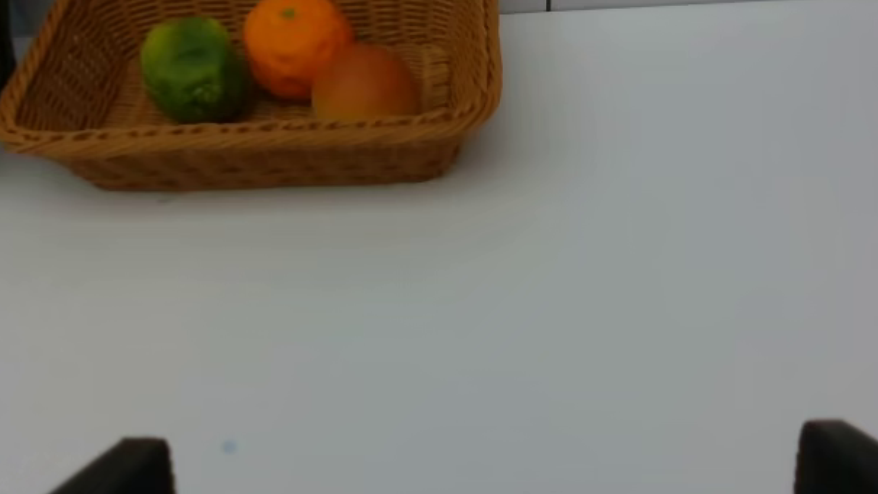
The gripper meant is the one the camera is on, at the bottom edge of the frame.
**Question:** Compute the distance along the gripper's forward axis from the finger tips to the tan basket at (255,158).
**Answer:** 39.4 centimetres

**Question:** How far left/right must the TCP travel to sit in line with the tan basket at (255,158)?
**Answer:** left 11.8 centimetres

